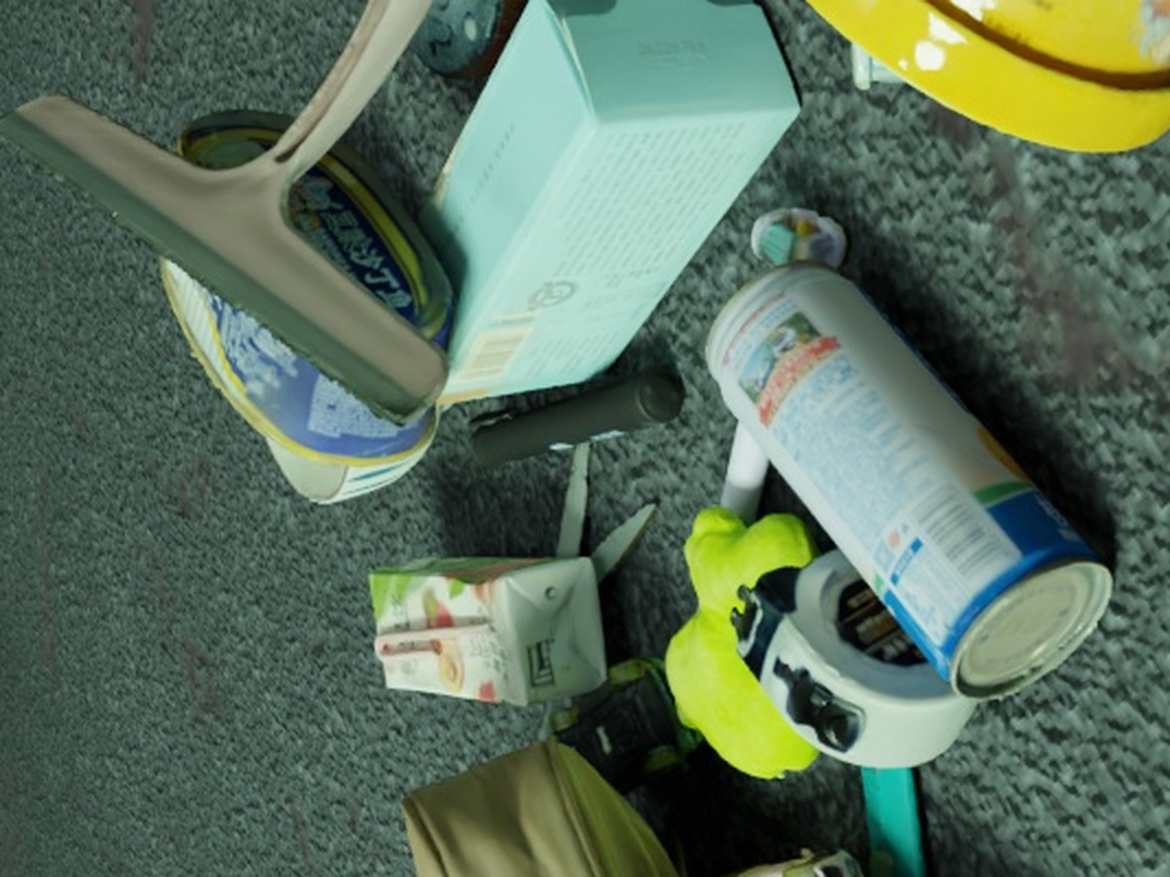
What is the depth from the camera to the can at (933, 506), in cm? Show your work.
Edge pixels: (733, 297), (1061, 665)
True size across the view ≈ 14.0 cm
Apparent size = √((1061 - 733)² + (665 - 297)²) = 493 px
Focal length ≈ 2010 px
Distance = focal length × true size / apparent size = 2010 × 14.0 / 493 = 57.1 cm
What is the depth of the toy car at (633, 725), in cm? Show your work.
Edge pixels: (552, 736), (666, 675)
True size across the view ≈ 4.8 cm
Apparent size = √((666 - 552)² + (736 - 675)²) = 129 px
Distance = focal length × true size / apparent size = 2010 × 4.8 / 129 = 74.8 cm
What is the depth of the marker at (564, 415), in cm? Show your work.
Edge pixels: (469, 441), (684, 388)
True size across the view ≈ 8.3 cm
Apparent size = √((684 - 469)² + (441 - 388)²) = 221 px
Distance = focal length × true size / apparent size = 2010 × 8.3 / 221 = 75.5 cm
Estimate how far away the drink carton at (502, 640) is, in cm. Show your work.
Edge pixels: (373, 634), (603, 631)
True size across the view ≈ 9.2 cm
Apparent size = √((603 - 373)² + (634 - 631)²) = 230 px
Distance = focal length × true size / apparent size = 2010 × 9.2 / 230 = 80.4 cm
